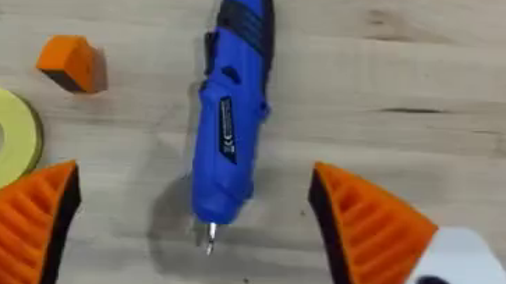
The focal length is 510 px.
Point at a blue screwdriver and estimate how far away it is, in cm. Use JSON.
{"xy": [239, 45], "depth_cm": 39.8}
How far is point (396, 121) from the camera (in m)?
0.428
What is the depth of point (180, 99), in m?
0.435
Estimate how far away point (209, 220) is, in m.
0.392
